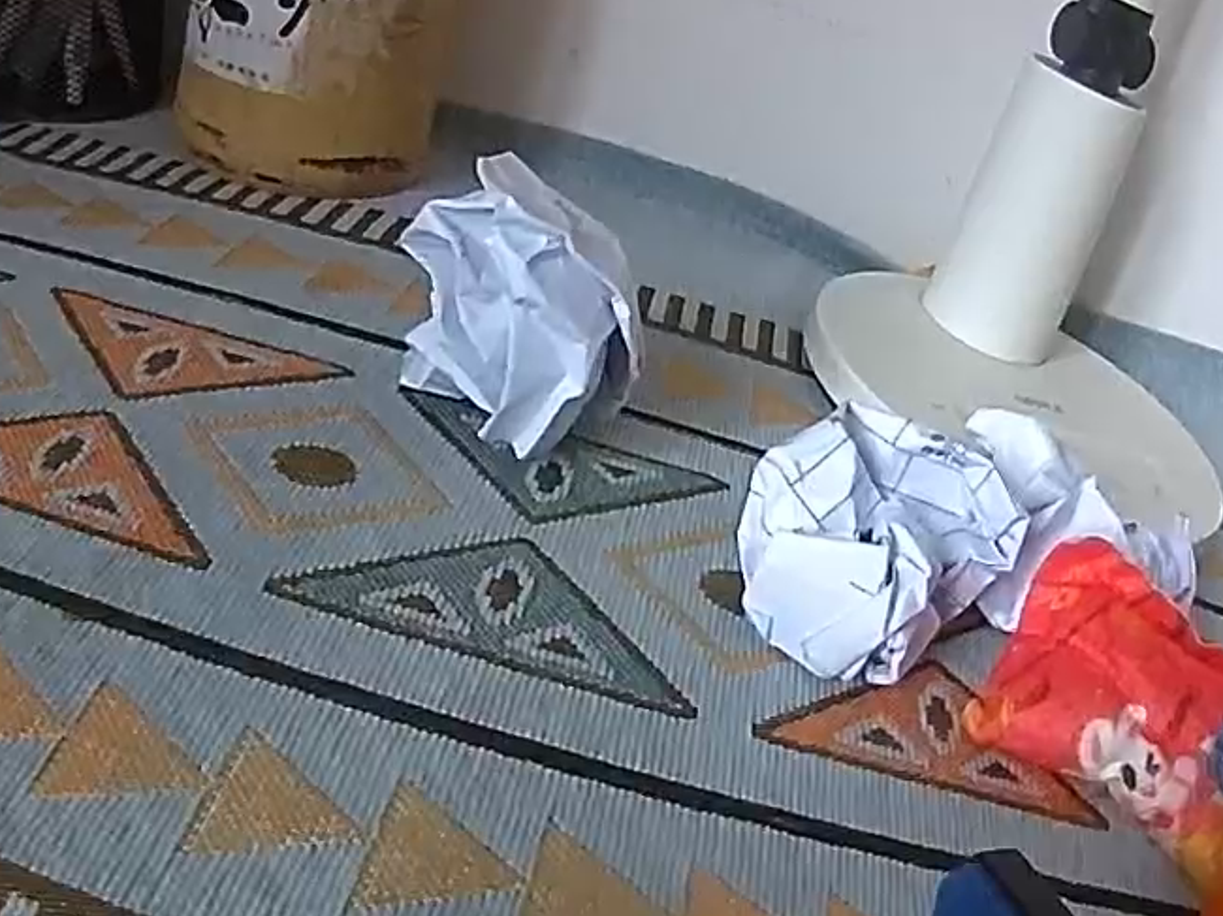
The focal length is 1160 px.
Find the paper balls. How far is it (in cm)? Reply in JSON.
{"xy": [525, 322], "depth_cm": 25.6}
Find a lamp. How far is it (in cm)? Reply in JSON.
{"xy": [1058, 209], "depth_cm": 33.1}
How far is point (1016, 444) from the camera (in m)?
0.249
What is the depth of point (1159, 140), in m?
0.378
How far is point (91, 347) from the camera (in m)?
0.282
